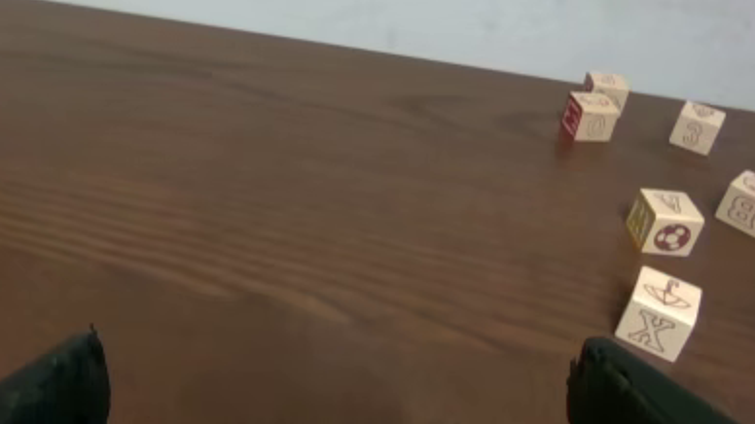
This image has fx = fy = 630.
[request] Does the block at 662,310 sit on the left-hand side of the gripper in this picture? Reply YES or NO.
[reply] NO
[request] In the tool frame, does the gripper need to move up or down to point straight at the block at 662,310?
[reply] down
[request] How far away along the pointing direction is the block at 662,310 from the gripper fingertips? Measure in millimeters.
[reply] 169 mm
